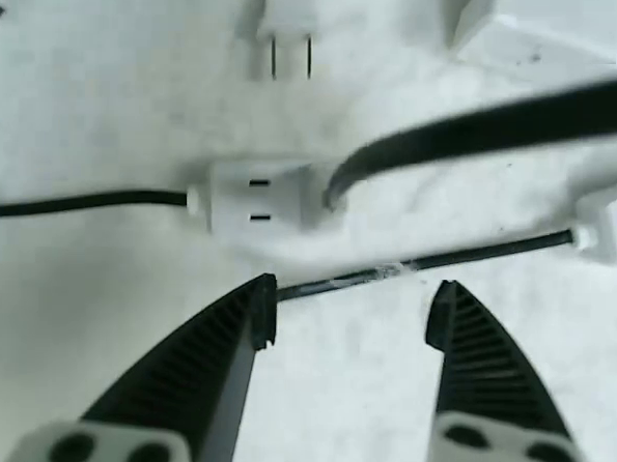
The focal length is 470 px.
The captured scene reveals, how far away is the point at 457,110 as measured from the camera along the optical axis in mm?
181

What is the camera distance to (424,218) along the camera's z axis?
0.182 meters

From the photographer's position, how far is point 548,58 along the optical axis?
0.527 feet

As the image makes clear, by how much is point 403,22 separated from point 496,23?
0.040 metres

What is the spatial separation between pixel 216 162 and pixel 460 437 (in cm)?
13.1

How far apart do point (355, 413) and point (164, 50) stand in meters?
0.157

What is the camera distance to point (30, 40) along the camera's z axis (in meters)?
0.170

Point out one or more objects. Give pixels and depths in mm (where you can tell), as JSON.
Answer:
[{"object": "white rectangular two-slot outlet socket", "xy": [254, 201], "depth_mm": 163}, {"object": "black cord", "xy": [74, 201]}, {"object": "white plastic two-prong plug", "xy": [288, 28], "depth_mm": 165}, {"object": "thin black cable", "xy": [436, 259]}]

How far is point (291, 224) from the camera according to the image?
0.165 m

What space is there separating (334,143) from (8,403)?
158 mm

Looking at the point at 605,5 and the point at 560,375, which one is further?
the point at 560,375

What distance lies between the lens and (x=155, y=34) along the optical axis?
0.173 metres

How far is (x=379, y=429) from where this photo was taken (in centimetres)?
18.7

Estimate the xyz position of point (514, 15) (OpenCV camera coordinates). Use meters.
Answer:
(0.066, -0.069, 0.149)

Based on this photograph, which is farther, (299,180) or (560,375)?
(560,375)

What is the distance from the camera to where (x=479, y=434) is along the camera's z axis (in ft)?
0.249

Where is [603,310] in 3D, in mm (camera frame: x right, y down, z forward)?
(119, 32, 189)
